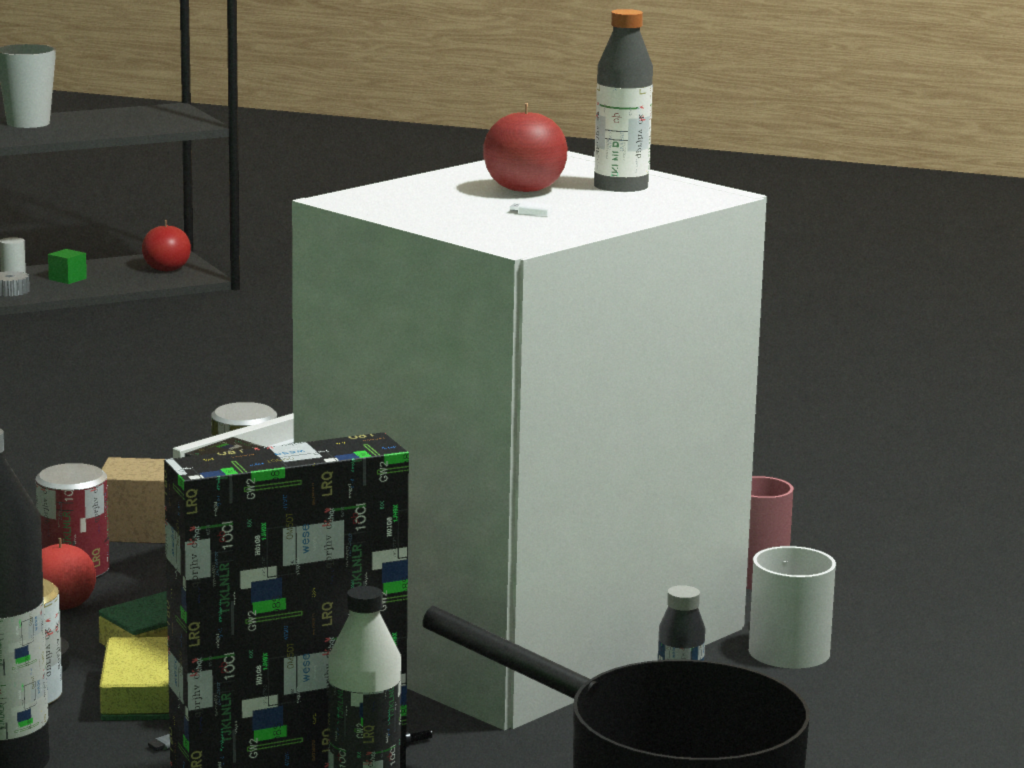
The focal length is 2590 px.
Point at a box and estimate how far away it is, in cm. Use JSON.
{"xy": [135, 500], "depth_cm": 282.9}
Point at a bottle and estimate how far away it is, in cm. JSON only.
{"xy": [623, 107], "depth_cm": 249.9}
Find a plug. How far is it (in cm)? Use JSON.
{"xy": [532, 209], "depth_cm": 242.4}
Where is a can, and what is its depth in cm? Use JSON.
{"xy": [75, 510], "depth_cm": 270.4}
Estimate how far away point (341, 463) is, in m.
2.213
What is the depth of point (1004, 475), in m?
3.113
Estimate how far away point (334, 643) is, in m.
2.261
